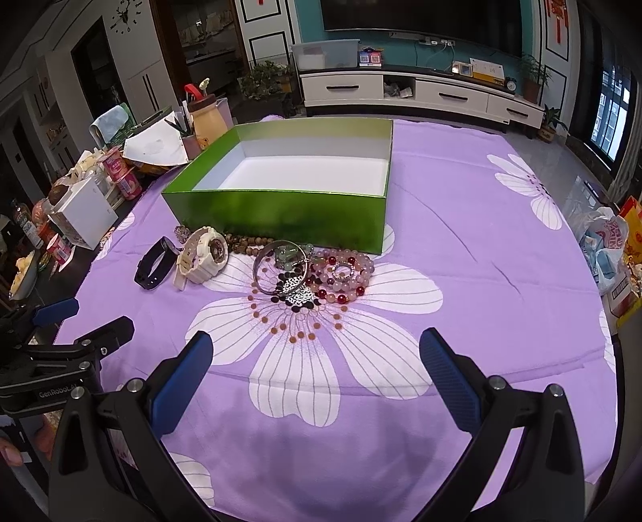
[request] Is it more than 70 cm from the camera to pixel (430,172)?
[reply] no
[request] Is it more than 42 cm from the camera to pixel (202,241)?
[reply] no
[request] Is it more than 12 cm from the camera to pixel (289,320)?
[reply] yes
[request] Is it more than 20 cm from the camera to pixel (452,165)?
[reply] yes
[request] Is it more than 300 cm from the camera to pixel (385,77)?
[reply] no
[request] Is it more than 100 cm from the camera to pixel (181,121)?
[reply] no
[request] How far off is pixel (229,80) from whoever took this picture?
[reply] about 279.8 cm
